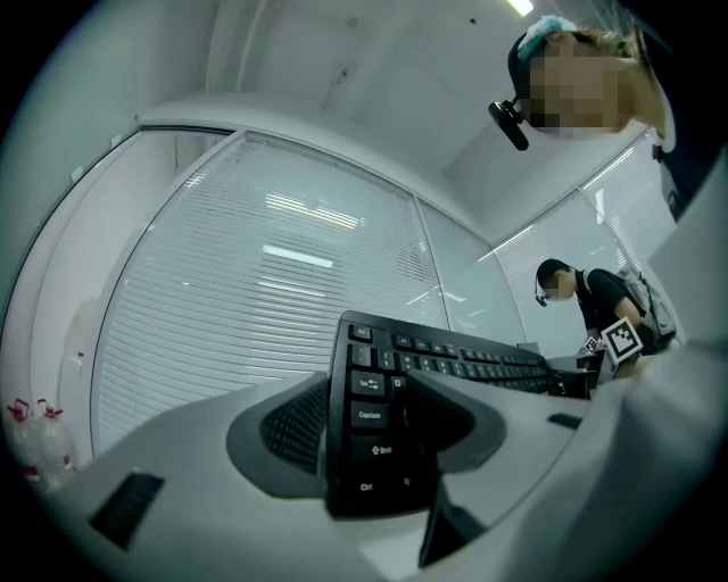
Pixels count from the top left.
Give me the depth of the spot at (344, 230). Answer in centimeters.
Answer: It's roughly 69 centimeters from the lens.
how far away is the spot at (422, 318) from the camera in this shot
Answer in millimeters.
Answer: Roughly 669 millimeters from the viewpoint.
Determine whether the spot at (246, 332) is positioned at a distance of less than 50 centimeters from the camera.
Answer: Yes
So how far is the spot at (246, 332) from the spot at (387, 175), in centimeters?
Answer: Best guess: 125 centimeters.
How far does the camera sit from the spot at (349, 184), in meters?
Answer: That's 0.87 meters.
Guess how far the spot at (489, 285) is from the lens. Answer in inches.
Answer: Its depth is about 45 inches.
